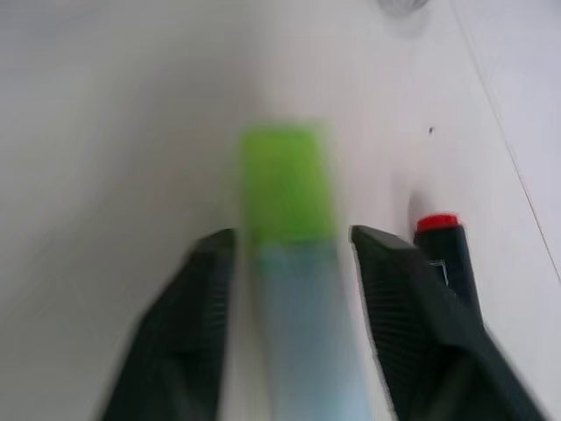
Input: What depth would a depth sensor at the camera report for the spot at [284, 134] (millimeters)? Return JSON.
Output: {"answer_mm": 103}
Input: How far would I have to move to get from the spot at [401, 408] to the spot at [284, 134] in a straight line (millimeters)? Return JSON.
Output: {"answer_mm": 75}
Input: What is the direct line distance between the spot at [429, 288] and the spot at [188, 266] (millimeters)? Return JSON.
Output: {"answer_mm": 48}
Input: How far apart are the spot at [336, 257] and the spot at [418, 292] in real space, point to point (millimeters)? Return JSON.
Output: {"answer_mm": 51}
